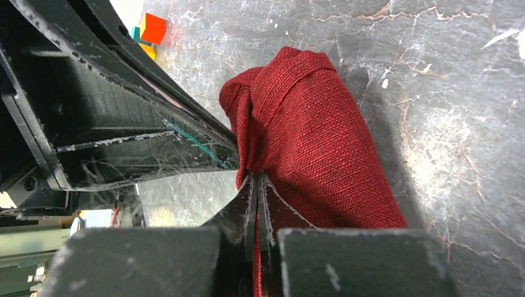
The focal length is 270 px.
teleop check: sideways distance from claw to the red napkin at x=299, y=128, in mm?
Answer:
18 right
